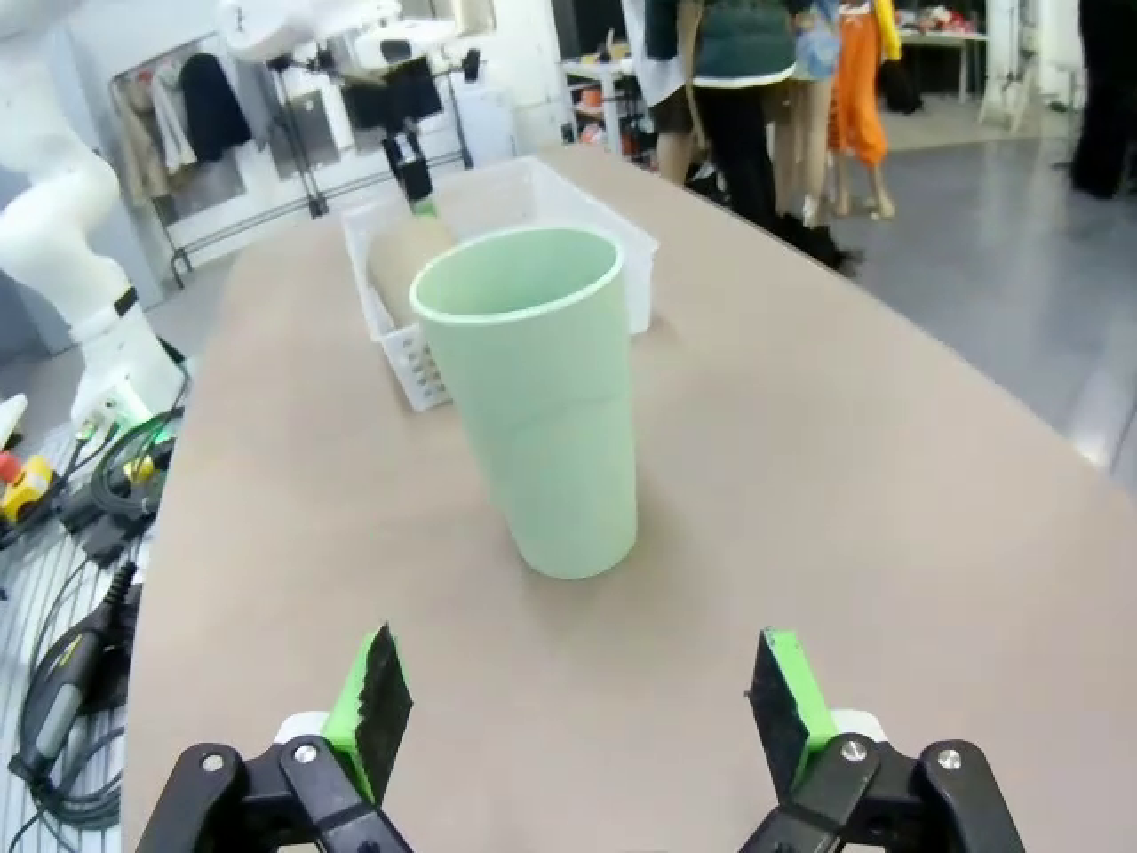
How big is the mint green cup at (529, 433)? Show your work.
Actual span ~ 16.8 cm
Endpoints: (512, 229), (542, 572)
Apparent span = sqrt((542 - 512)**2 + (572 - 229)**2) = 344 px
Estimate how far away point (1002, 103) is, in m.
3.771
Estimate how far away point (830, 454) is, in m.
0.361
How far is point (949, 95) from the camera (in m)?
4.494
